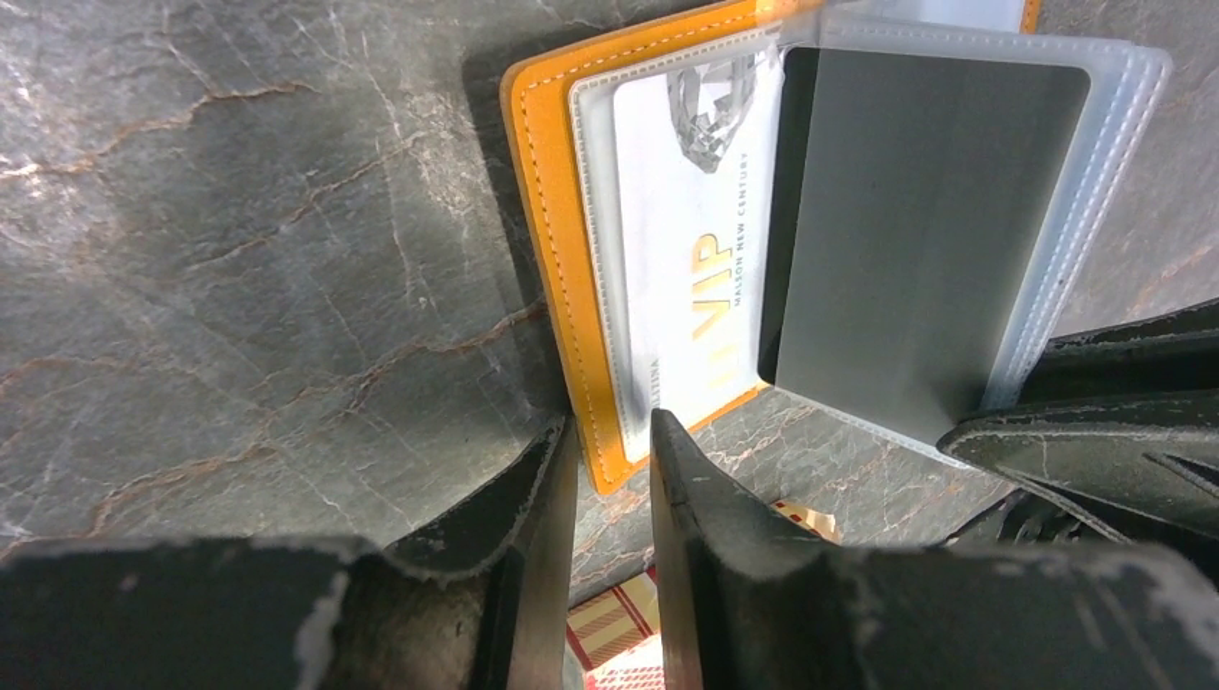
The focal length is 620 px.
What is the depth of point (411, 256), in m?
0.114
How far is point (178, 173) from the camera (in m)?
0.091
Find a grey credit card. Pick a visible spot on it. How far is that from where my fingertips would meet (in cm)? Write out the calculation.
Where the fingertips would meet: at (611, 425), depth ≈ 14.9 cm
Grey credit card: at (942, 132), depth ≈ 11.6 cm
Forward = object depth - fingertip depth = 11.6 - 14.9 = -3.3 cm
Right of the fingertips ≈ 6.3 cm
Down from the fingertips ≈ -5.9 cm
Distance = √(forward² + right² + down²) = √((-3.3)² + 6.3² + (-5.9)²) = 9.2 cm
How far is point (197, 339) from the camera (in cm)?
10.2
